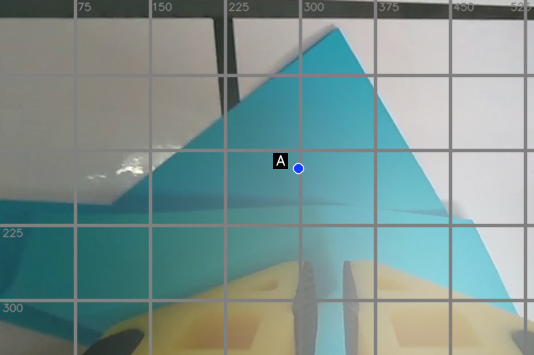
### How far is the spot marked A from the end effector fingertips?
Around 24 millimetres to the spot marked A.

